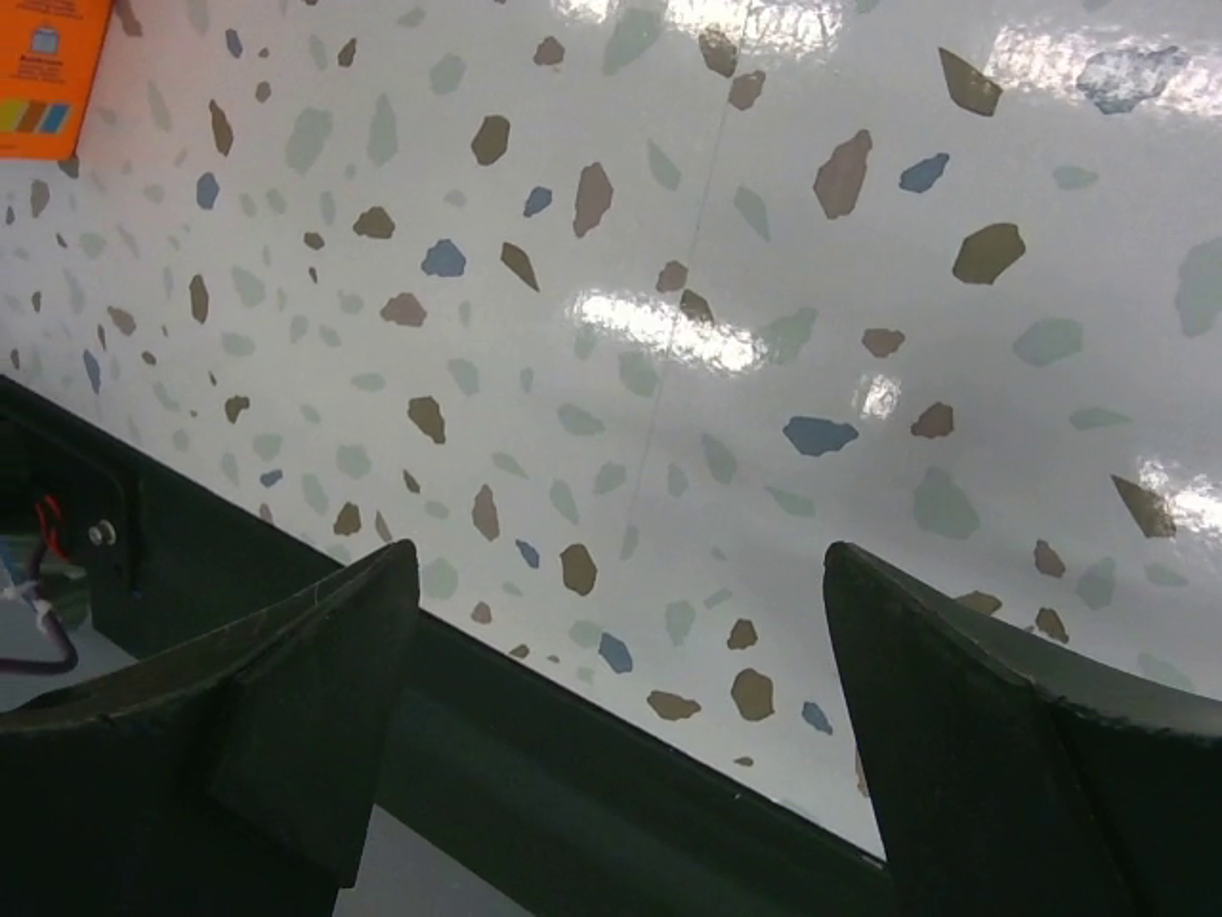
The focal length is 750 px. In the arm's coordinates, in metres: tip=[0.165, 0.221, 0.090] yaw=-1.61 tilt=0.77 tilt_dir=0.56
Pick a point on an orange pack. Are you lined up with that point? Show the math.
Orange pack: pixel (48, 37)
Going straight down, the gripper lands at: (754, 469)
Error right in the image ≈ -0.273 m
Error up in the image ≈ 0.139 m
Image right, in the arm's axes = (cos(yaw), sin(yaw)) = (cos(-1.61), sin(-1.61)) = (-0.039, -0.999)
Image up, in the arm's axes = (-sin(yaw), cos(yaw)) = (0.999, -0.039)
Move = error right × image right + error up × image up = -0.273 × (-0.039, -0.999) + 0.139 × (0.999, -0.039) = (0.150, 0.267) m
Target = tip + move = (0.165, 0.221) + (0.150, 0.267) = (0.315, 0.488) m
Distance to move = √(0.150² + 0.267²) = 0.306 m
Lined up (within 0.02 m)? 0.306 ≥ 0.02, so no
